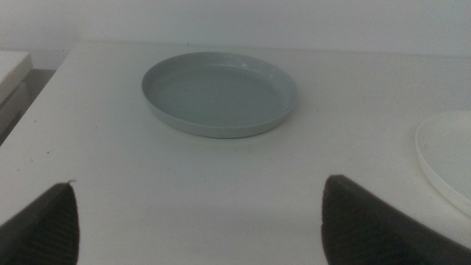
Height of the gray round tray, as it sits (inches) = 0.8
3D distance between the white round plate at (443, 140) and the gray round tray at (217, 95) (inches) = 9.6
